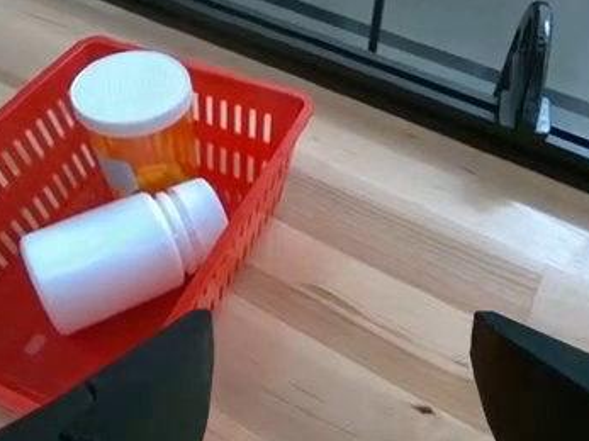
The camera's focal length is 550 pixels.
| measured fingertip distance to the upright orange bottle located at 134,109 | 0.131 metres |
| the white bottle located at 112,256 offset left or right of the fingertips | Left 0.077 metres |
| gripper advance needed to reach the white bottle located at 112,256 | 0.085 metres |
